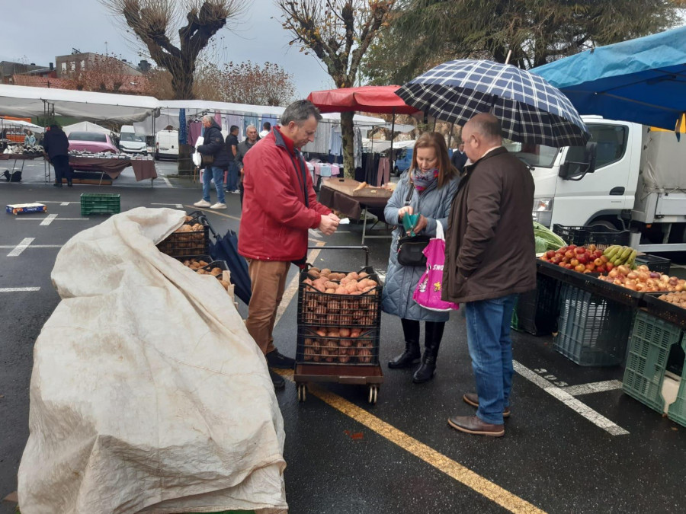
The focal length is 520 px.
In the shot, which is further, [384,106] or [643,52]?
[384,106]

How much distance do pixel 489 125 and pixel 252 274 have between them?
191 centimetres

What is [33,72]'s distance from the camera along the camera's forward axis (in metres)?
67.8

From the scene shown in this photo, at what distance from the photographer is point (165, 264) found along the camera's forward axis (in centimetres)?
310

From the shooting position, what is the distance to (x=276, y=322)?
5.36m

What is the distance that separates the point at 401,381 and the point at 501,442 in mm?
988

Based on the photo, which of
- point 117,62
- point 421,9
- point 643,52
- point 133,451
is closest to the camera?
point 133,451

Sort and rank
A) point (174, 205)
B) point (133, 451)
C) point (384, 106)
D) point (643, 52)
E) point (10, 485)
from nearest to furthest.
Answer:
1. point (133, 451)
2. point (10, 485)
3. point (643, 52)
4. point (384, 106)
5. point (174, 205)

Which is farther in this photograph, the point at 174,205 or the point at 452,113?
the point at 174,205

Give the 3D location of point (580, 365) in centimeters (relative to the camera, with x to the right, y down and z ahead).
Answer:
(214, 97, 466)

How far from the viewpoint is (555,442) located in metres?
3.43

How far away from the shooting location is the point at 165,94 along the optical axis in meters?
32.0

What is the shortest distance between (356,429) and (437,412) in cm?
65

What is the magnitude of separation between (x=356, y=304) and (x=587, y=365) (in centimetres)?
244

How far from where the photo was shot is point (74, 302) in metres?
2.74

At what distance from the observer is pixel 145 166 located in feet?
51.5

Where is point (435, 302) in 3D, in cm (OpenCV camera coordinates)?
(68, 34, 380)

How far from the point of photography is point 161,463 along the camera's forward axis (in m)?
2.12

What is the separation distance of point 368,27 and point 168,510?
11987 mm

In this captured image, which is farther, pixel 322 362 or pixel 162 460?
pixel 322 362

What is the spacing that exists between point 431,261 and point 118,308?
214cm

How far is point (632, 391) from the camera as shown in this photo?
404 cm

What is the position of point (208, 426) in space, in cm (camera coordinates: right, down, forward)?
(-58, 73, 223)
